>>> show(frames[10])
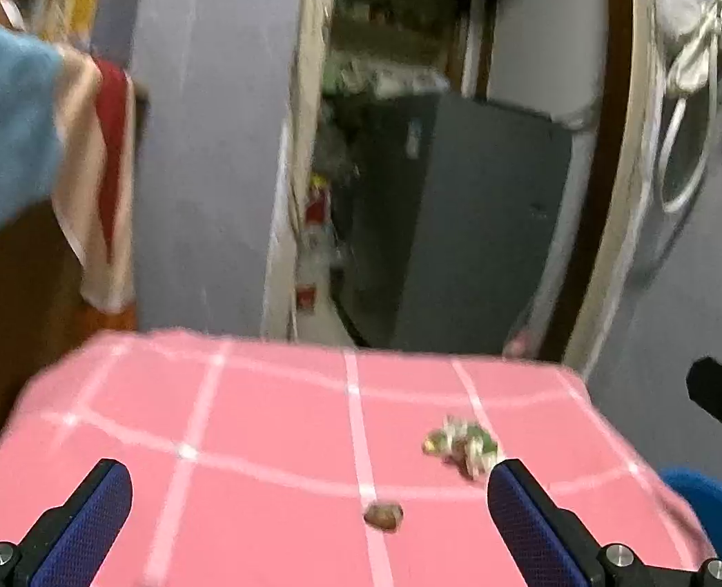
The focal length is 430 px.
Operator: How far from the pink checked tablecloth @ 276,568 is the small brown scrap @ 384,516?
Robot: About 6.6 centimetres.
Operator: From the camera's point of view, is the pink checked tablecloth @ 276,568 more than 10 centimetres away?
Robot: Yes.
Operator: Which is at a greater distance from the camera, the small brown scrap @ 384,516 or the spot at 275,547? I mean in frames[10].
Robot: The small brown scrap @ 384,516.
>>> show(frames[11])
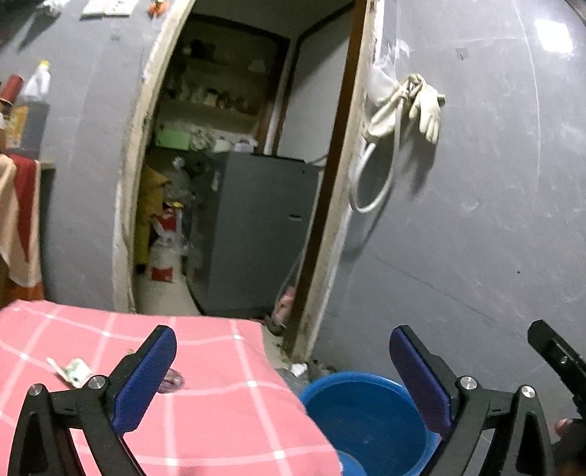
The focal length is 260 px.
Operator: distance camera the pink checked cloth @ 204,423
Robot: About 20.5 centimetres.
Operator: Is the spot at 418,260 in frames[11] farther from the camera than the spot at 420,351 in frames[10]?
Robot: No.
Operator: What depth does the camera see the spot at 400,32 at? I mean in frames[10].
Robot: About 171.6 centimetres.
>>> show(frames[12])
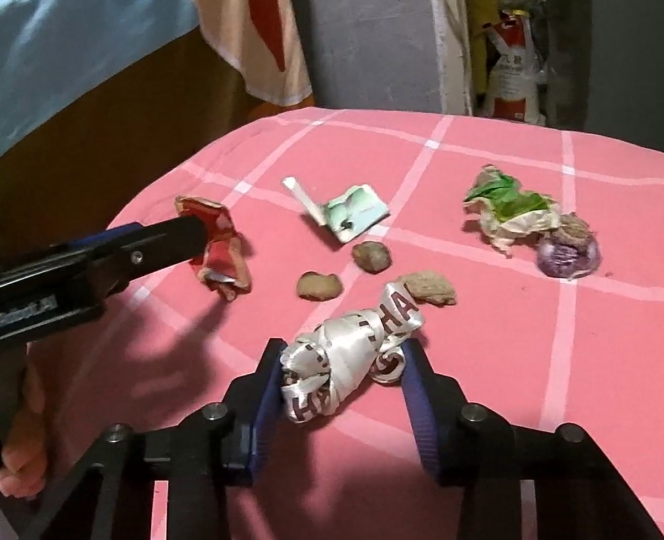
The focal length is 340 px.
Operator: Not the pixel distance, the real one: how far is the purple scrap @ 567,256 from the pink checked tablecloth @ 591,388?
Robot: About 6.8 centimetres.
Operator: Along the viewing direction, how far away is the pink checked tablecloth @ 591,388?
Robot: About 9.5 centimetres.
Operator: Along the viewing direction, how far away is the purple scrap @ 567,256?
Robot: About 13.6 centimetres.
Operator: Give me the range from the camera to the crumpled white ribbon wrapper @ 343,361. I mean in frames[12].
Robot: About 11.0 centimetres.
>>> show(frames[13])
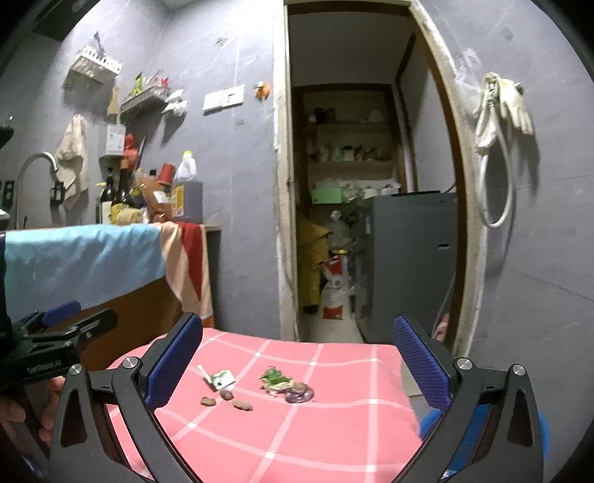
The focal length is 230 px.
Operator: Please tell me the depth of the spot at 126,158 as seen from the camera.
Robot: About 74.9 centimetres.
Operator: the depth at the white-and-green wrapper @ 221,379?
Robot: About 31.0 centimetres.
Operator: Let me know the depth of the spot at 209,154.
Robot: About 76.1 centimetres.
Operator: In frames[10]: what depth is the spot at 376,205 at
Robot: About 132.8 centimetres.
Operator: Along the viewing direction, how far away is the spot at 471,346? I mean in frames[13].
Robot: About 66.2 centimetres.
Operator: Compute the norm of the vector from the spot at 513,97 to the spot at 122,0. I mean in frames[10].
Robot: About 149.8 centimetres.
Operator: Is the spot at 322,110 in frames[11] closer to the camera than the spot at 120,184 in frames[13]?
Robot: No.
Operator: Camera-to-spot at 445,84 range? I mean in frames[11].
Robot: About 64.5 centimetres.
